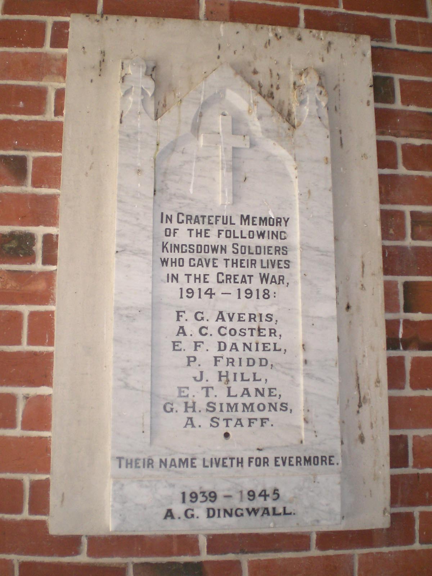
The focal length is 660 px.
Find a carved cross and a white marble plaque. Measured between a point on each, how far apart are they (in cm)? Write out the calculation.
Carved cross: at (225, 154), depth ≈ 143.9 cm
White marble plaque: at (225, 310), depth ≈ 140.4 cm
Difference across the image ≈ 33.8 cm
Depth difference = 143.9 − 140.4 = 3.5 cm
Straight-line distance = √(difference across the image² + depth difference²) = √(33.8² + 3.5²) = 34.0 cm
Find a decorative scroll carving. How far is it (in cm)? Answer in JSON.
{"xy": [138, 88], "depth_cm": 143.8}
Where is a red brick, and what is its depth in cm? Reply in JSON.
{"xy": [142, 546], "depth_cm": 139.0}
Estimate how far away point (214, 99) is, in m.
1.464
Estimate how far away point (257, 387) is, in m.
1.391
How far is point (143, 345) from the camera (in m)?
1.372
